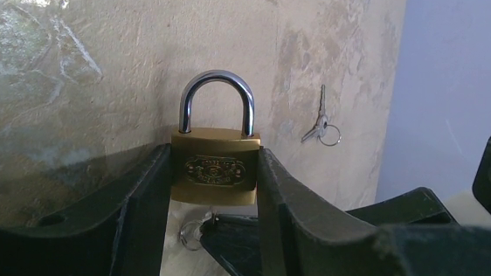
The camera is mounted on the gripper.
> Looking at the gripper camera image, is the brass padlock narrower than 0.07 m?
yes
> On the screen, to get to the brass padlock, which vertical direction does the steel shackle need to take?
down
